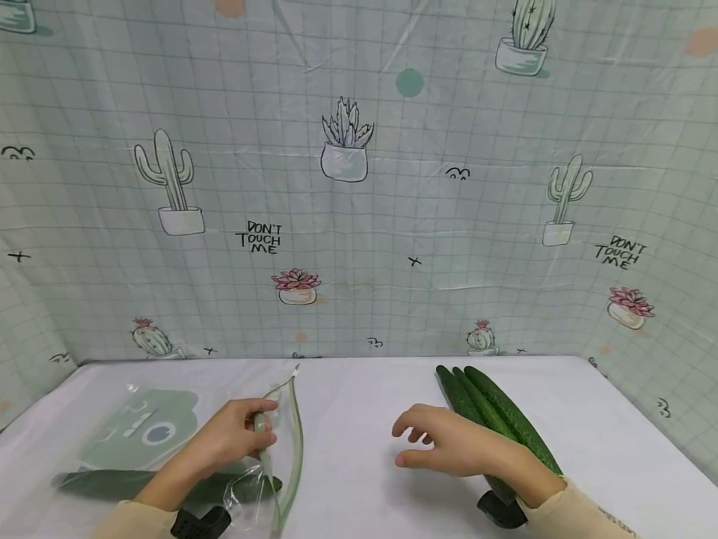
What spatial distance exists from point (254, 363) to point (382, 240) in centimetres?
36.0

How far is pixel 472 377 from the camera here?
66.6 cm

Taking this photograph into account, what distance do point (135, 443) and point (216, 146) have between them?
476 millimetres

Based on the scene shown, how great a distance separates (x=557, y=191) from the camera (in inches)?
22.61

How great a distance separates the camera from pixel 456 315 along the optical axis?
683 mm

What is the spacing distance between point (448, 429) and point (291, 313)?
1.173 feet

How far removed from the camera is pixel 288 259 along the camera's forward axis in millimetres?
607

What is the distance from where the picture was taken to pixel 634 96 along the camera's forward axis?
0.508 m

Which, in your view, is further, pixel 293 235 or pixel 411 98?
pixel 293 235

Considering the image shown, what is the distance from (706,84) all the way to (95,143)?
0.813 meters

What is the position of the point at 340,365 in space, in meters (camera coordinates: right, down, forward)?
(-0.034, 0.208, 0.711)

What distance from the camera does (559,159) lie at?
0.550m

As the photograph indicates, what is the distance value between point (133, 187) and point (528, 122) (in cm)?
56.2

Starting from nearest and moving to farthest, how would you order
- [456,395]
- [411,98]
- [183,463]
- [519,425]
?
[183,463] < [411,98] < [519,425] < [456,395]

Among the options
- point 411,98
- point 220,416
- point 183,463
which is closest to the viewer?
point 183,463

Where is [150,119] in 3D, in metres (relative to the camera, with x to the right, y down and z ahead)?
(-0.270, -0.216, 0.482)

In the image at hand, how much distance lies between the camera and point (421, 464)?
0.421m

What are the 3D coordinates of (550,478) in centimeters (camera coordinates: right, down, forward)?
(19.5, 23.5, 36.5)

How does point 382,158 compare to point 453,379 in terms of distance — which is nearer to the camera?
point 382,158

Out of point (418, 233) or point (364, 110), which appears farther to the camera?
point (418, 233)

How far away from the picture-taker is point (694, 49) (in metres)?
0.471

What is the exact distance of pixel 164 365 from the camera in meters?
0.674

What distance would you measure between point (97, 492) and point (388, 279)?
1.630 feet
